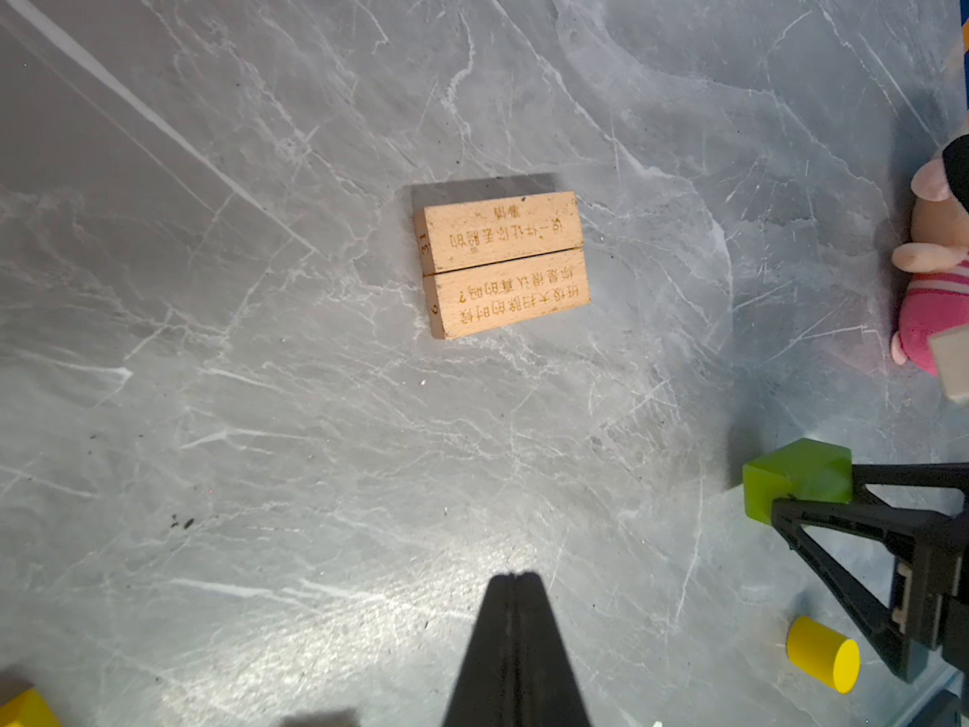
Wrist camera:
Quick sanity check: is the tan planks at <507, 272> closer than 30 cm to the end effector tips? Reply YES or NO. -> YES.
